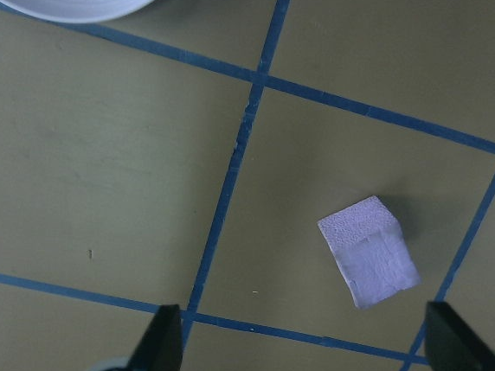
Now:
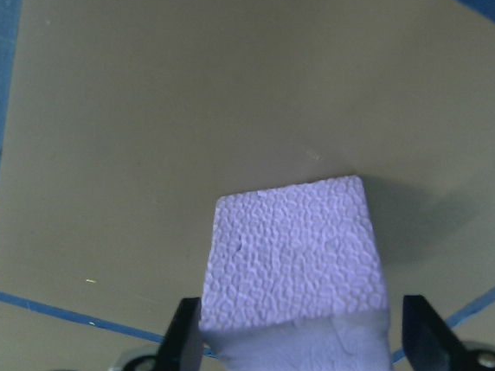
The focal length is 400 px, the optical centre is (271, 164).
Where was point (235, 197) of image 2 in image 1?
[325, 218]
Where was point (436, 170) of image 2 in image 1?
[405, 187]
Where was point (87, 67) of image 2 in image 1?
[264, 172]
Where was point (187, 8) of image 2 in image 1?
[300, 144]
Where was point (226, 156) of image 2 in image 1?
[318, 199]
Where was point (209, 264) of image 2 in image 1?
[326, 237]
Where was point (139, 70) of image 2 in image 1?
[283, 169]
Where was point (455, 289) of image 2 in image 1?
[441, 253]
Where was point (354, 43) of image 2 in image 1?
[358, 143]
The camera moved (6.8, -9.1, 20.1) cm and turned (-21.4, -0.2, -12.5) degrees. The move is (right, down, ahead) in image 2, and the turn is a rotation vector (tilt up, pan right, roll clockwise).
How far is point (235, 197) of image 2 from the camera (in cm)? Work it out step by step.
Match in image 1: (325, 218)
Lens distortion: small
Without the rotation = (325, 218) rotated by (21.4, 0.2, 12.5) degrees = (331, 79)
Disparity in y = 79 − 197 = -118 px
Pixels from centre = 79 − 164 = -85 px
Depth = (focal length × move down − pixels from centre × move ahead) ÷ disparity = (400 × (-9.1) − (-85) × 20.1) ÷ (-118) = (-3640 − (-1708.5)) ÷ (-118) = -1931.5 ÷ (-118) = 16.4 cm
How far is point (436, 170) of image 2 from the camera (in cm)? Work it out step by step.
Match in image 1: (405, 187)
Lens distortion: small
Without the rotation = (405, 187) rotated by (21.4, 0.2, 12.5) degrees = (420, 65)
Disparity in y = 65 − 170 = -105 px
Pixels from centre = 65 − 164 = -99 px
Depth = (focal length × move down − pixels from centre × move ahead) ÷ disparity = (400 × (-9.1) − (-99) × 20.1) ÷ (-105) = (-3640 − (-1989.9)) ÷ (-105) = -1650.1 ÷ (-105) = 15.7 cm
